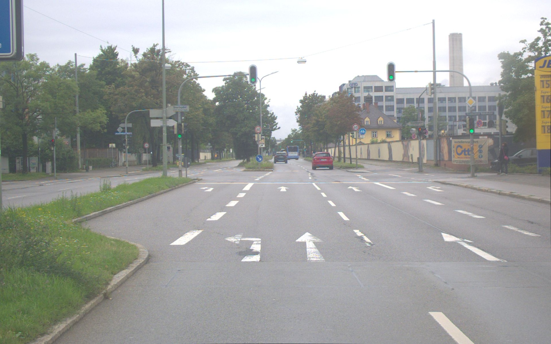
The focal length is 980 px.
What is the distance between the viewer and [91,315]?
29.0ft

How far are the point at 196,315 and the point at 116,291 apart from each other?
1.34 meters

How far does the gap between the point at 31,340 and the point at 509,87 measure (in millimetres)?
50363

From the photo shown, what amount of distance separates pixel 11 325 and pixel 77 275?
78.2 inches

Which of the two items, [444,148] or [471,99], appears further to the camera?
[444,148]

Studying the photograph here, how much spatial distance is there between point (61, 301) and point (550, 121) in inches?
1720

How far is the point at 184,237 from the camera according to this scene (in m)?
17.8

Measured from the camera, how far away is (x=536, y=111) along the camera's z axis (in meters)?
51.6

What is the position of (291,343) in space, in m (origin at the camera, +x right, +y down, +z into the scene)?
(0.14, 1.42, 8.06)

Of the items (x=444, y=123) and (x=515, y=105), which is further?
(x=444, y=123)

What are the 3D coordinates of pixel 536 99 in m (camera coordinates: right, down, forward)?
(13.89, -3.64, 51.95)

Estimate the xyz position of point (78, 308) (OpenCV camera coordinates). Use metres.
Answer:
(-1.78, 1.26, 8.96)

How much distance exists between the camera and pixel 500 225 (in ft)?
67.5

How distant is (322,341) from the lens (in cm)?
803

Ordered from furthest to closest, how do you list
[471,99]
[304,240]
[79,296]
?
[471,99]
[304,240]
[79,296]

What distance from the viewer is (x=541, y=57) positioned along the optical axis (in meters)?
53.0

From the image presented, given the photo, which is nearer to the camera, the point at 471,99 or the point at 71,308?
the point at 71,308

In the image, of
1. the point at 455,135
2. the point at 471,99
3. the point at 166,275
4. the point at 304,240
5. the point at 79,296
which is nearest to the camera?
the point at 79,296

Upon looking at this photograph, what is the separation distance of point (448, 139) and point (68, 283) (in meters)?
68.8

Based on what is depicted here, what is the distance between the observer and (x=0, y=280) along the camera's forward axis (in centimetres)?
918

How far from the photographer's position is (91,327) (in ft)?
28.5

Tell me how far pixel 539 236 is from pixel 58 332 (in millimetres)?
12208

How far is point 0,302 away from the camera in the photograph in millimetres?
8649
